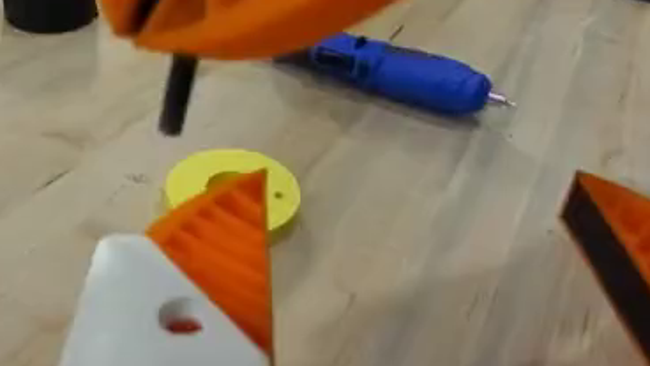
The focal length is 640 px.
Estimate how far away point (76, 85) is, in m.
0.534
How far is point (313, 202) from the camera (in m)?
0.447
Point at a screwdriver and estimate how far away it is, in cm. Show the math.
Location: (423, 80)
Endpoints: (393, 99), (407, 49)
Apparent size = √((407 − 393)² + (99 − 49)²) = 52 px
Physical size ≈ 4.4 cm
Distance = focal length × physical size ÷ apparent size = 640 × 4.4 ÷ 52 = 54.2 cm
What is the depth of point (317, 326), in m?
0.360
